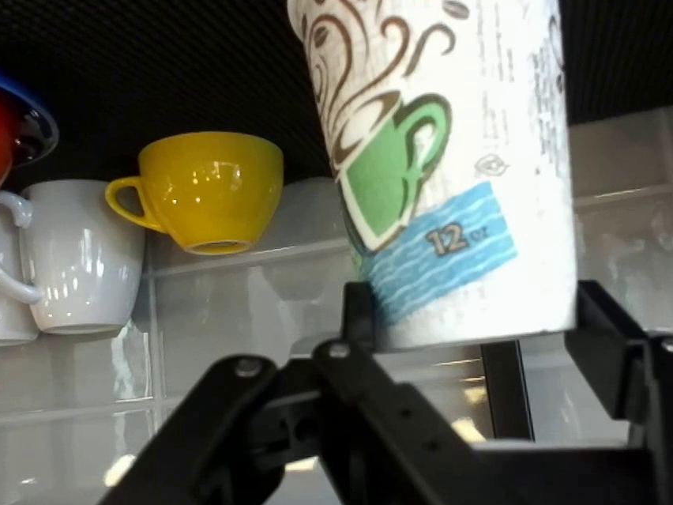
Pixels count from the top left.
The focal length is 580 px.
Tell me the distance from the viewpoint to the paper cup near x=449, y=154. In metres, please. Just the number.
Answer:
0.139
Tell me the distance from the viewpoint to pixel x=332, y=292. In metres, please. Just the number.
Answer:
0.435
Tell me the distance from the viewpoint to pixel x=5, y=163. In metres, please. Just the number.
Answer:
0.264
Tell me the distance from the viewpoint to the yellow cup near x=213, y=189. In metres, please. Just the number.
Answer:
0.354
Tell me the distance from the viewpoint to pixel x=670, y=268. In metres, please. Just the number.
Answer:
0.370
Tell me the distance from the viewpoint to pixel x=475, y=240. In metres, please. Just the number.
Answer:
0.140
